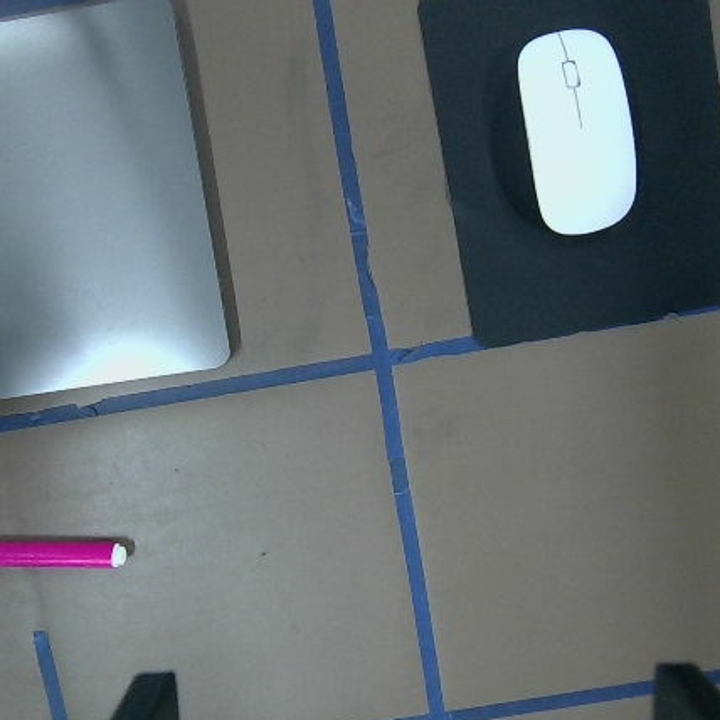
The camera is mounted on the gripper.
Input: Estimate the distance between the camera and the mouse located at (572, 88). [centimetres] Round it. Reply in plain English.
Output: The camera depth at the mouse located at (572, 88) is 43 cm.
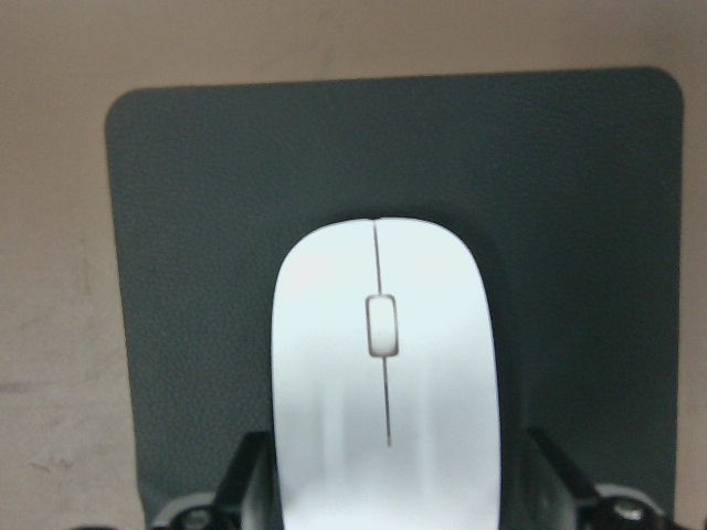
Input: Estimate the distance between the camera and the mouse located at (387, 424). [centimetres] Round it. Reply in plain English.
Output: The camera depth at the mouse located at (387, 424) is 13 cm.
